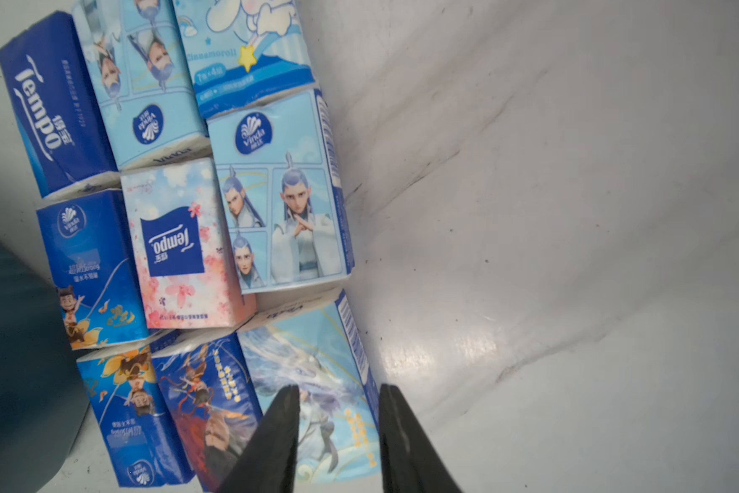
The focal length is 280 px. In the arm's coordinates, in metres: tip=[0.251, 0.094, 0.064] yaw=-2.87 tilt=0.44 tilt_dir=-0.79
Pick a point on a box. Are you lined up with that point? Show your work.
Box: pixel (48, 83)
Spot straight below the gripper: (352, 364)
Offset right in the image ≈ -0.148 m
Offset up in the image ≈ 0.116 m
Image right, in the arm's axes = (cos(yaw), sin(yaw)) = (cos(-2.87), sin(-2.87)) = (-0.963, -0.268)
Image up, in the arm's axes = (-sin(yaw), cos(yaw)) = (0.268, -0.963)
Move = offset right × image right + offset up × image up = -0.148 × (-0.963, -0.268) + 0.116 × (0.268, -0.963) = (0.174, -0.072) m
New position = tip + move = (0.251, 0.094) + (0.174, -0.072) = (0.425, 0.022) m
Length of the move = √(0.174² + (-0.072)²) = 0.188 m
Lined up (within 0.02 m)? 0.188 ≥ 0.02, so no
